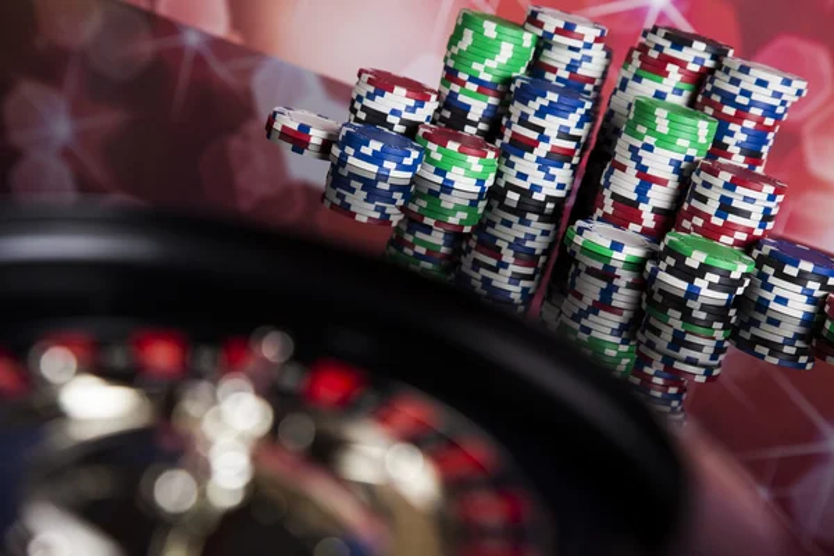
- the black poker chip at column 712, row 285 depth (from camera): 648 millimeters.
- pixel column 70, row 407 z-depth: 457 millimeters.
- distance between the green poker chip at column 709, row 252 and the tall chip stack at column 527, row 193: 95 millimeters.
- estimated depth of the tall chip stack at column 527, row 193: 709 millimeters.
